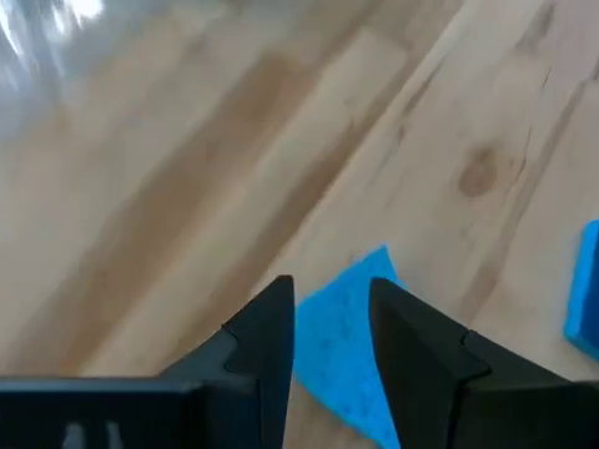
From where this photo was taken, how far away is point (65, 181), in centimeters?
Depth: 23 cm.
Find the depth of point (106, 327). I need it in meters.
0.20 m, roughly.
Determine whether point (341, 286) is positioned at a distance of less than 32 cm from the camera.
Yes
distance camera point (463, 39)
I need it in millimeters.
The camera is 262 mm from point (463, 39).
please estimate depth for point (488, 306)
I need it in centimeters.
Roughly 20 cm.
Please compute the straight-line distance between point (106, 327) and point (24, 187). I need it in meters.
About 0.10 m, straight-line.
